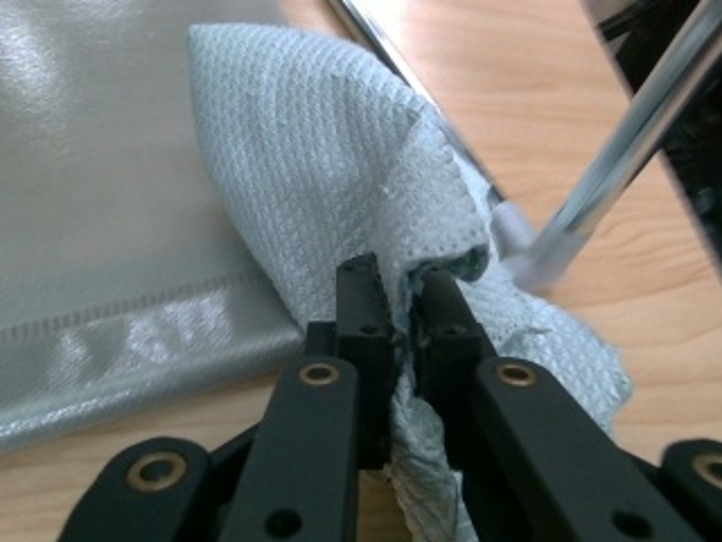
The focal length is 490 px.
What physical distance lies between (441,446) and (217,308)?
0.072 m

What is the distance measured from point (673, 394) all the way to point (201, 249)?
134 millimetres

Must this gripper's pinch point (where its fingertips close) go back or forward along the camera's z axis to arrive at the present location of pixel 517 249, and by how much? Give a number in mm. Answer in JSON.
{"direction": "forward", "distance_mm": 29}

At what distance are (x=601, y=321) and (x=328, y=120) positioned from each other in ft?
0.331

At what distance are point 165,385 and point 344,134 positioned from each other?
0.069 m

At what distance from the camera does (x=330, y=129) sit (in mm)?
95

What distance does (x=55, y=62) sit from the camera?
169 mm

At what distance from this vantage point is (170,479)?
5.5cm

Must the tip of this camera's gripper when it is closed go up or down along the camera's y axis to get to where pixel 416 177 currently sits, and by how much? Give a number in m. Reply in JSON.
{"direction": "up", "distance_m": 0.024}

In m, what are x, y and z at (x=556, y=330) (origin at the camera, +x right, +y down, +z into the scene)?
(0.038, 0.012, 0.097)

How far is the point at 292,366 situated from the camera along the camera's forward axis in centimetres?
7.2

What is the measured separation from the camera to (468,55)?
0.215 meters

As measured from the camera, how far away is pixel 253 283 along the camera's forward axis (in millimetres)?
131

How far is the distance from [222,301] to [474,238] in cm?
6.9

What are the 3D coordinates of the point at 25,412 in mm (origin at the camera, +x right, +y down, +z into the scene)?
(-72, 30, 103)

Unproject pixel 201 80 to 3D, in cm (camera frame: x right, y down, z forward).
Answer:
(-3.3, -4.0, 10.1)

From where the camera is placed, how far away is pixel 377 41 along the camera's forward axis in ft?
0.677

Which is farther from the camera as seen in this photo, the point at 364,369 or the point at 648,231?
the point at 648,231

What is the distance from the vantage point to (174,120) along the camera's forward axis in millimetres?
162

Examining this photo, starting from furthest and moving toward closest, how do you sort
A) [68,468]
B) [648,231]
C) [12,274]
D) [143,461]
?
[648,231] > [12,274] > [68,468] > [143,461]

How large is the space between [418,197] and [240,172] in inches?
1.47

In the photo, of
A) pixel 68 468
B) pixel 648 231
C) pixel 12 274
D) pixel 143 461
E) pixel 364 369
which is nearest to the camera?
pixel 143 461

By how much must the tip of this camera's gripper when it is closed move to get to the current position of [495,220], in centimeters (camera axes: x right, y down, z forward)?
(3.3, -2.1, 2.9)

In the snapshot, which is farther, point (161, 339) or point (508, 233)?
point (508, 233)

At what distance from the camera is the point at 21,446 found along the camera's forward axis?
0.100 m

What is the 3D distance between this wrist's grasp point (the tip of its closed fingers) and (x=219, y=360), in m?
0.043
